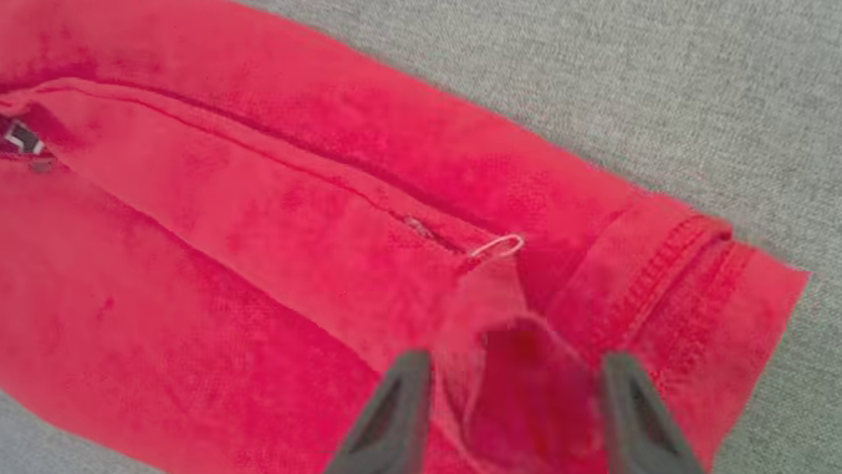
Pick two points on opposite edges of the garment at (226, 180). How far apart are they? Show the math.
True span ≈ 14.6 cm
Endpoints: (103, 443), (299, 27)
Apparent span = sqrt((299 - 103)^2 + (443 - 27)^2) = 460 px
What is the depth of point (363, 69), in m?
0.180
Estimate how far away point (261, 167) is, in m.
0.173
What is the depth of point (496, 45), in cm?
17.5
